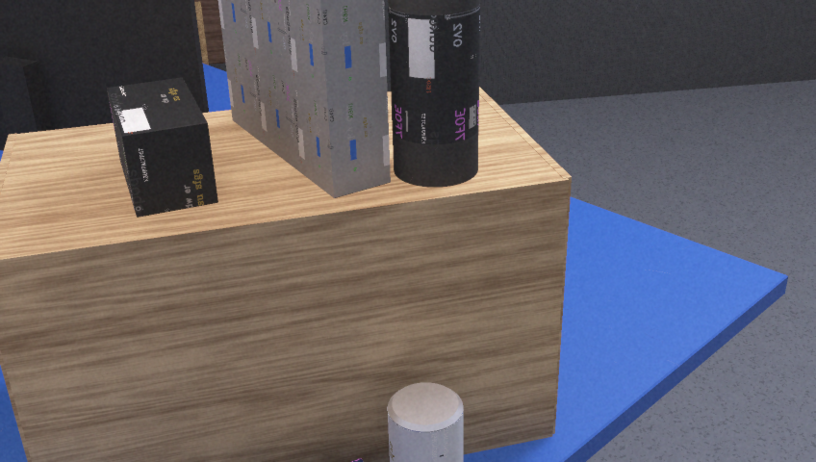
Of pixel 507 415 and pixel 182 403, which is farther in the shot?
pixel 507 415

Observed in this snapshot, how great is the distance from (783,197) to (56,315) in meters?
2.874

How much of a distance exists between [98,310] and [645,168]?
9.435ft

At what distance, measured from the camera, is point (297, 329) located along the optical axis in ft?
2.662

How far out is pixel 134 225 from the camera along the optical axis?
75.7 centimetres

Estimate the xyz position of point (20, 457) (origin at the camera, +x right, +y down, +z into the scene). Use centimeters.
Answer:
(-39.1, 22.9, 94.1)

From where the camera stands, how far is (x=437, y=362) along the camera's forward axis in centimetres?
86.8

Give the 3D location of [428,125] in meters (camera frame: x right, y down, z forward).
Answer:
(0.017, -0.088, 0.780)

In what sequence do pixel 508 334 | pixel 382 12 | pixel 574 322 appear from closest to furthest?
pixel 382 12 → pixel 508 334 → pixel 574 322

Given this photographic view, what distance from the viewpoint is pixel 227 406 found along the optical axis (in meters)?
0.829

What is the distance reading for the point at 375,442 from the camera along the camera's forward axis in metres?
0.892

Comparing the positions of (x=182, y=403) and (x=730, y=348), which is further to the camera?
(x=730, y=348)

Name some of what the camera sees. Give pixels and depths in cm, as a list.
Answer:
- box [163, 146]: 75.0 cm

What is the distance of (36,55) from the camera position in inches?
46.42

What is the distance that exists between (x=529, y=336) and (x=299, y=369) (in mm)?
219

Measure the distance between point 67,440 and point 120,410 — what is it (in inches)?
2.05

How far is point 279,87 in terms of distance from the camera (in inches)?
32.54

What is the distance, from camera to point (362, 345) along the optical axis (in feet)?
2.744
